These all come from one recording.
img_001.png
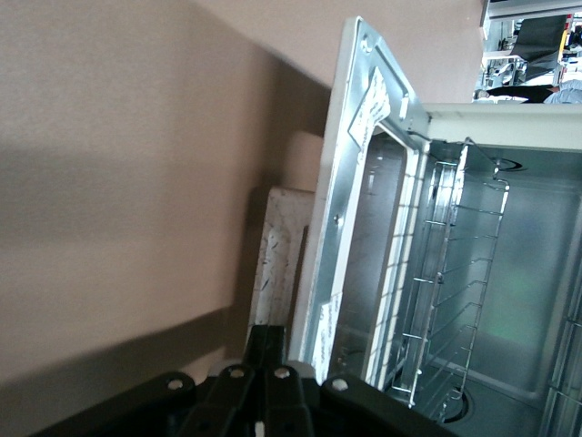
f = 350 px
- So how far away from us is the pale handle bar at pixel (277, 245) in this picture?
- 16.6 cm
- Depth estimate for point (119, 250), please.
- 13.1 cm
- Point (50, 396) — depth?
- 12.0 cm
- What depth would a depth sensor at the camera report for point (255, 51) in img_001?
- 17.0 cm
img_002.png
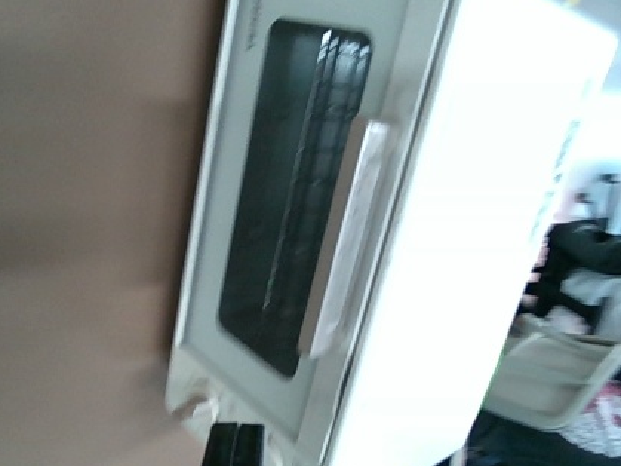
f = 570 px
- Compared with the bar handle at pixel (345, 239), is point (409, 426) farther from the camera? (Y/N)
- Y
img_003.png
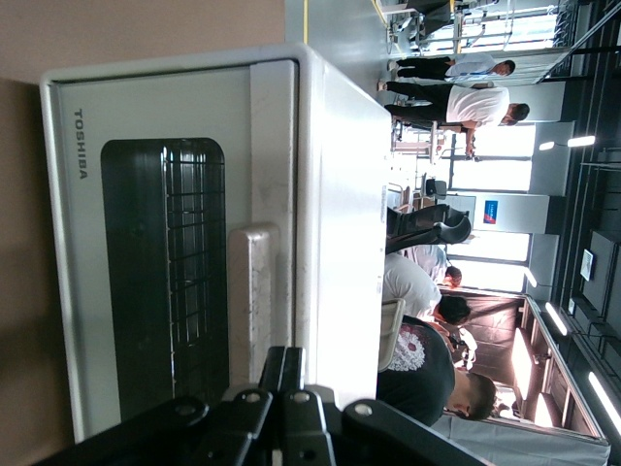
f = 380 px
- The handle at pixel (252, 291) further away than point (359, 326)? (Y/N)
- N
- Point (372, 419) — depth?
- 9.7 cm
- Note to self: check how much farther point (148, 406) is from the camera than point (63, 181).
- 4.8 cm
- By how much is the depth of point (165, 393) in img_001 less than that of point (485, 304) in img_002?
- 32.4 cm
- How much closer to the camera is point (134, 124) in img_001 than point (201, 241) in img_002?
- 30.8 cm
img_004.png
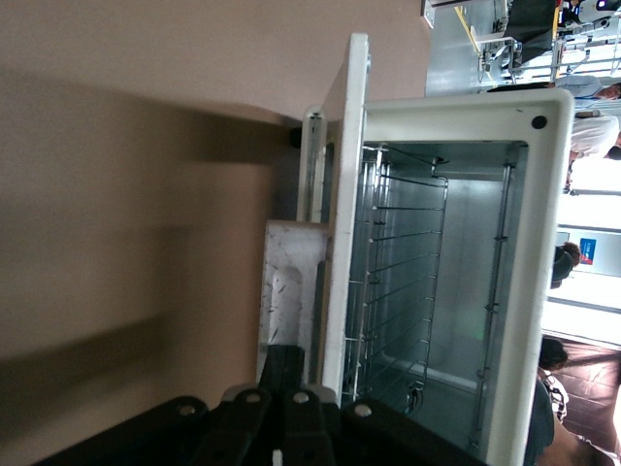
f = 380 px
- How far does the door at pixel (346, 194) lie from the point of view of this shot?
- 14.2 cm
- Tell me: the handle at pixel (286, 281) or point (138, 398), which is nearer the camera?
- the handle at pixel (286, 281)
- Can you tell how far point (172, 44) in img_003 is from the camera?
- 36.6 cm
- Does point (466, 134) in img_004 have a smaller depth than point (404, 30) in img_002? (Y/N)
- Y
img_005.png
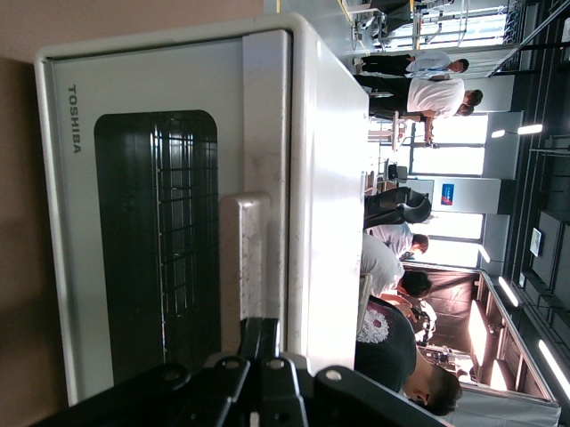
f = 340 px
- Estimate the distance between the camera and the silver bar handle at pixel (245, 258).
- 15.5 cm
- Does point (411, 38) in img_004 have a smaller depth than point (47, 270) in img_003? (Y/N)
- N
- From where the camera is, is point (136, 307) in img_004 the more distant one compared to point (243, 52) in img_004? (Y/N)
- N
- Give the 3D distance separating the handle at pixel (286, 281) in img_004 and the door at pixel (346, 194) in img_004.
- 4.6 cm
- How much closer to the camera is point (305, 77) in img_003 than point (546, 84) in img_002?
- 19.4 cm
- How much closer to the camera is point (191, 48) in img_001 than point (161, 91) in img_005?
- 4.5 cm
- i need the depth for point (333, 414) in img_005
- 9.8 cm
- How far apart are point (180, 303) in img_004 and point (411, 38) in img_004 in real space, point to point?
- 52.2 cm
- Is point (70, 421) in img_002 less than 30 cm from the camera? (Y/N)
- N
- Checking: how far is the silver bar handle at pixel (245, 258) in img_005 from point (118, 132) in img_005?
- 13.0 cm
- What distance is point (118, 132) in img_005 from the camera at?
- 21.7 cm
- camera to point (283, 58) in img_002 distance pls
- 39.8 cm
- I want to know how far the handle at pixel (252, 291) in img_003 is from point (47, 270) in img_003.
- 19.5 cm
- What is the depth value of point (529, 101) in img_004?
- 21.2 cm
